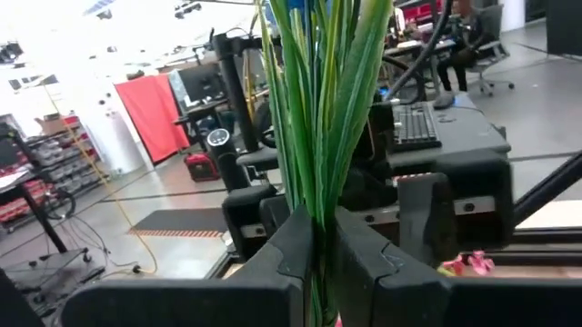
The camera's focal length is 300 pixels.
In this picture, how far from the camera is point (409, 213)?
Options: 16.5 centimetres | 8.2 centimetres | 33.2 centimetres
16.5 centimetres
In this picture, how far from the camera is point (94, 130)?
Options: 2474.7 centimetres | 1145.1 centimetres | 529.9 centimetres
529.9 centimetres
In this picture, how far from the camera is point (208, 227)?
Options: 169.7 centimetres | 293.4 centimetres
293.4 centimetres
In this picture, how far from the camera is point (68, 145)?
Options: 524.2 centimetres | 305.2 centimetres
524.2 centimetres
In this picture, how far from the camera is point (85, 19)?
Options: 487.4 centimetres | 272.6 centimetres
487.4 centimetres
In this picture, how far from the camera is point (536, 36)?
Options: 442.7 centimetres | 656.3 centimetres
442.7 centimetres
